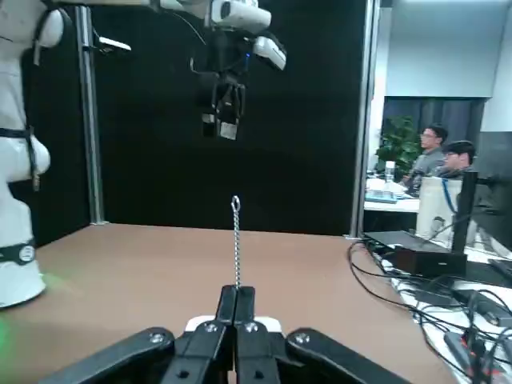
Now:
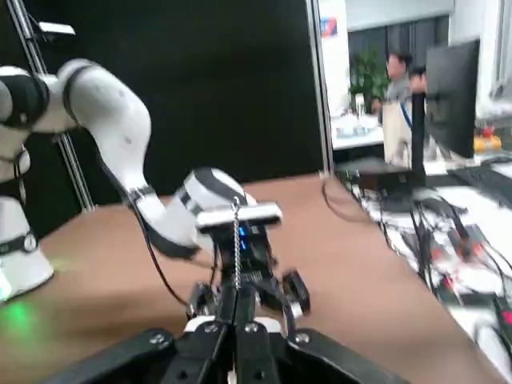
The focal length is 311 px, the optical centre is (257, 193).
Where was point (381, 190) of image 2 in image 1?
[418, 271]
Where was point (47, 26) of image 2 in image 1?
[107, 40]
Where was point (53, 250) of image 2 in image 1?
[49, 263]
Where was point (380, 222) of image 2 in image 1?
[414, 308]
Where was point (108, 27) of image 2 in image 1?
[163, 50]
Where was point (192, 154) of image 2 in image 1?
[216, 187]
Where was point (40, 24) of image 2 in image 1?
[100, 38]
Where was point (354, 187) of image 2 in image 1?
[383, 258]
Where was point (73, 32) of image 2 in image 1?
[129, 48]
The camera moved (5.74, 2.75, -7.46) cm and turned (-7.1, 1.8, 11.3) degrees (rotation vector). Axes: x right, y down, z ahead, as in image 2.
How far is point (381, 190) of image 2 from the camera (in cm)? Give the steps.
Same point in image 1: (418, 271)
Lens distortion: small
Without the rotation = (418, 271) rotated by (7.1, -1.8, -11.3) degrees = (411, 200)
Shift in x = 411 - 381 = 30 px
Pixels from centre = 411 - 257 = 154 px
Depth = (focal length * move right - pixels from centre * move ahead) / shift = (311 * 5.74 - 154 * (-7.46)) / 30 = (1785.14 - (-1148.84)) / 30 = 2933.98 / 30 = 97.8 cm
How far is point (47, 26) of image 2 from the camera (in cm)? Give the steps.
Same point in image 1: (107, 40)
Lens distortion: small
Without the rotation = (107, 40) rotated by (7.1, -1.8, -11.3) degrees = (51, 23)
Shift in x = 51 - 47 = 4 px, too small to triangulate
Estimated depth: about 118.5 cm
